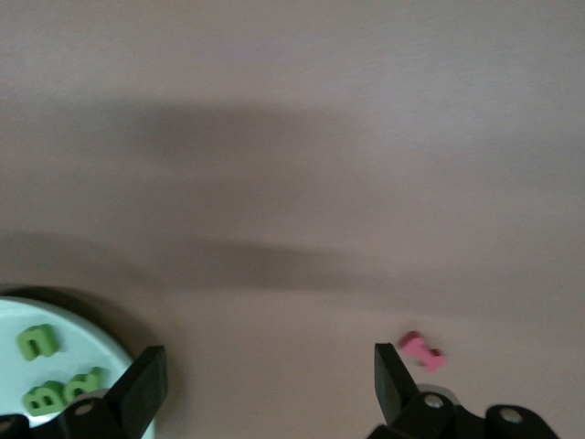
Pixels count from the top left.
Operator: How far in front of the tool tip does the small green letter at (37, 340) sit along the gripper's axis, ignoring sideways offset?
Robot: 8.8 cm
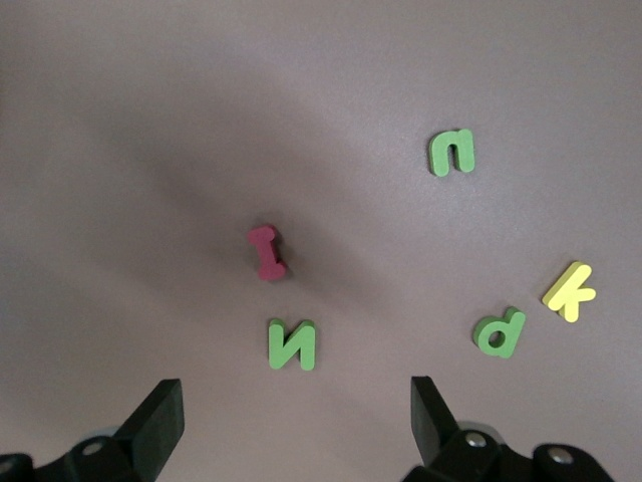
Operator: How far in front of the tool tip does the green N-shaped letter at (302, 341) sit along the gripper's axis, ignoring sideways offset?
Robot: 8.1 cm
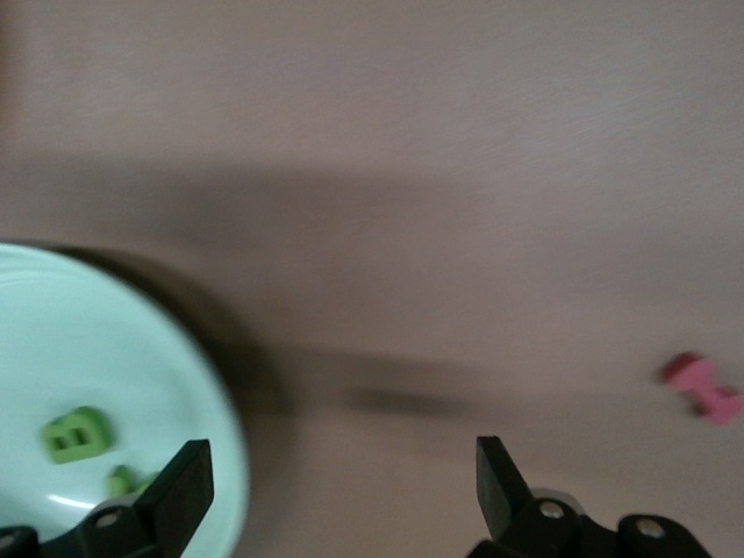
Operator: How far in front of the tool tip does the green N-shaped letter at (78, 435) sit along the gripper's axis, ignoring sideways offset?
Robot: 5.1 cm
